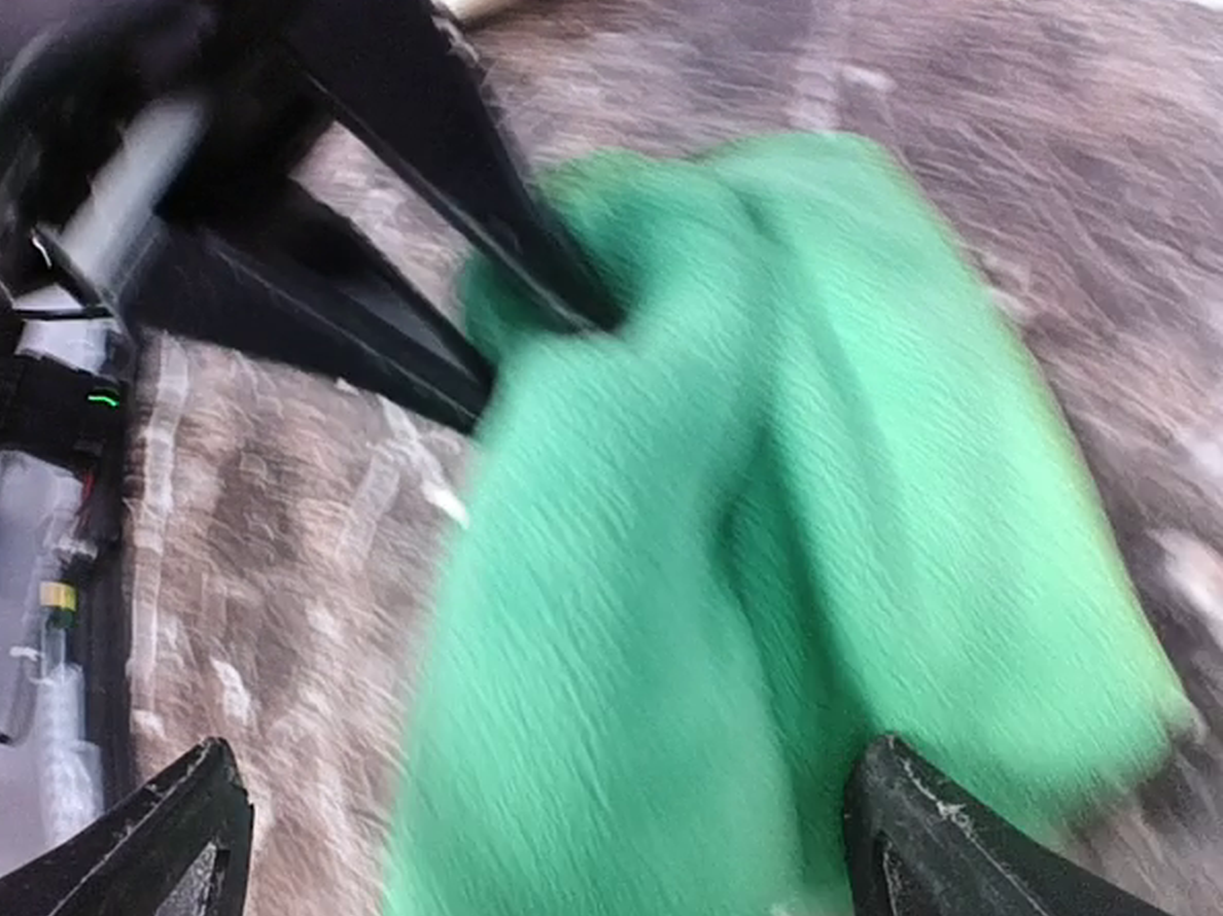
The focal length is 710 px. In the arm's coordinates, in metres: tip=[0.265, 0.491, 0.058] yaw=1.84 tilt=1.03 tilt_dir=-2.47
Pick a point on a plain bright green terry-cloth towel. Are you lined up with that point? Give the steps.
Plain bright green terry-cloth towel: pixel (785, 521)
Where the gripper would land if lowered straight down: (547, 789)
Error right in the picture ≈ 0.034 m
Error up in the picture ≈ 0.040 m
Picture right, in the arm's axes = (cos(yaw), sin(yaw)) = (cos(1.84), sin(1.84)) = (-0.266, 0.964)
Picture up, in the arm's axes = (-sin(yaw), cos(yaw)) = (-0.964, -0.266)
Move = error right · picture right + error up · picture up = 0.034 · (-0.266, 0.964) + 0.040 · (-0.964, -0.266) = (-0.048, 0.022) m
Goal = tip + move = (0.265, 0.491) + (-0.048, 0.022) = (0.217, 0.513) m
Length of the move = √((-0.048)² + 0.022²) = 0.053 m
Lined up (within 0.02 m)? 0.053 ≥ 0.02, so no
